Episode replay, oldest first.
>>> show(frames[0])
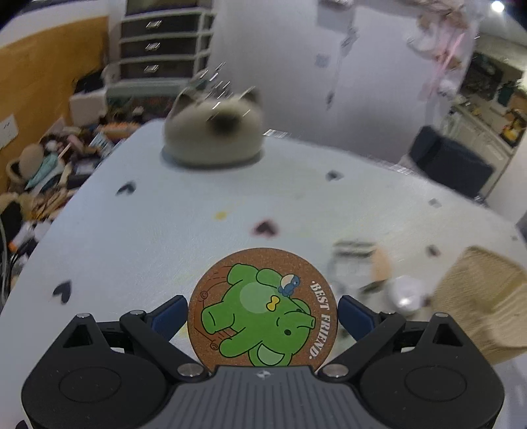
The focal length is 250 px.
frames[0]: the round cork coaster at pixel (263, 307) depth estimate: 12.6 cm
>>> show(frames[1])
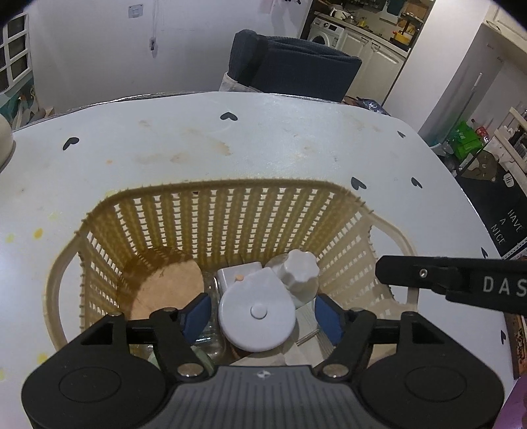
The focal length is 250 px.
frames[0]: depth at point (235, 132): 34.8 cm
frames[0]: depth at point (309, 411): 4.5 cm
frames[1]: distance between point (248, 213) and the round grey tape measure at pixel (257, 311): 6.7 cm
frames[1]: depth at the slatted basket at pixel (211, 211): 15.9 cm
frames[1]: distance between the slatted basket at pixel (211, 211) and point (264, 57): 53.1 cm
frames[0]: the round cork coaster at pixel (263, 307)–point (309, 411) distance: 8.1 cm
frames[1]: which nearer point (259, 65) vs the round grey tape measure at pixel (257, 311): the round grey tape measure at pixel (257, 311)
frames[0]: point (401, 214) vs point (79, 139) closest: point (401, 214)
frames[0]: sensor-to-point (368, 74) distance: 79.2 cm
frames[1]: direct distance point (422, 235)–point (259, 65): 52.0 cm
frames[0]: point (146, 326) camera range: 8.1 cm
